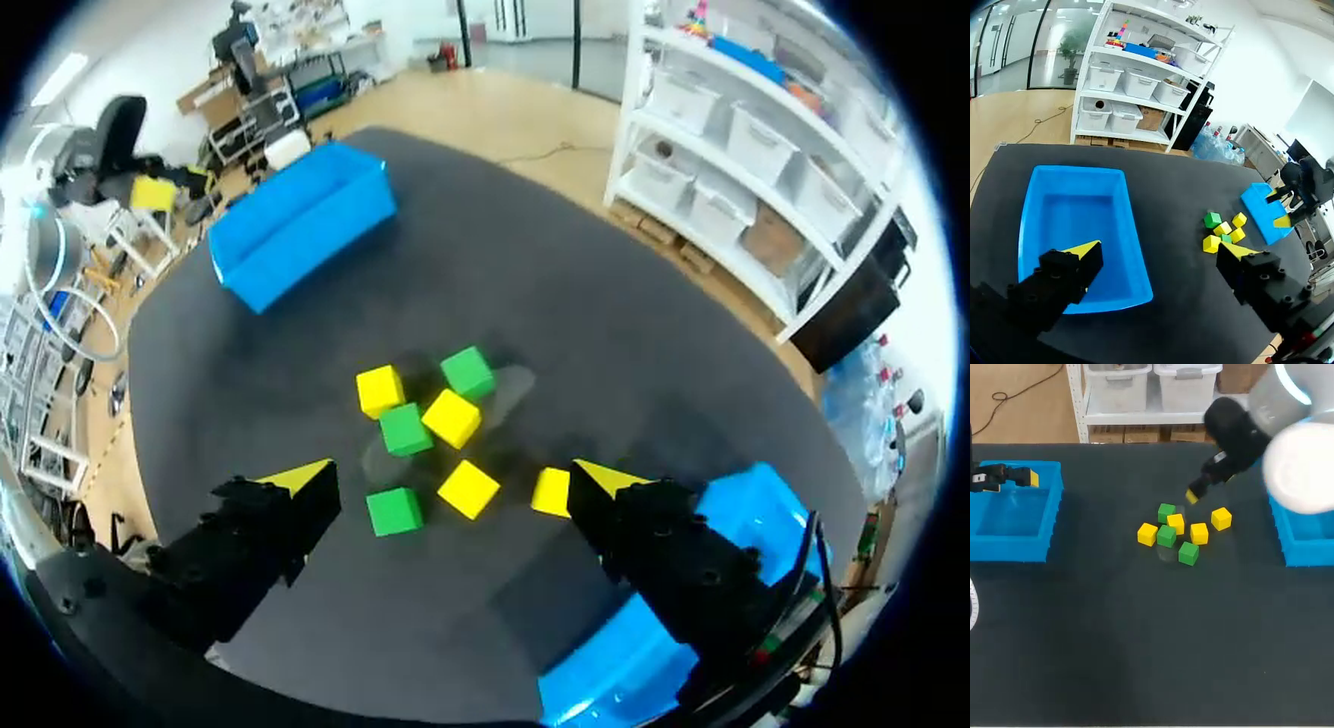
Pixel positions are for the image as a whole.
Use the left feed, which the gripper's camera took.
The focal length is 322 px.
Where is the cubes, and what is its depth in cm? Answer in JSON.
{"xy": [451, 417], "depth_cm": 22.2}
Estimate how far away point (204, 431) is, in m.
0.268
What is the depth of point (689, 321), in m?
0.265
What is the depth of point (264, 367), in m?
0.295
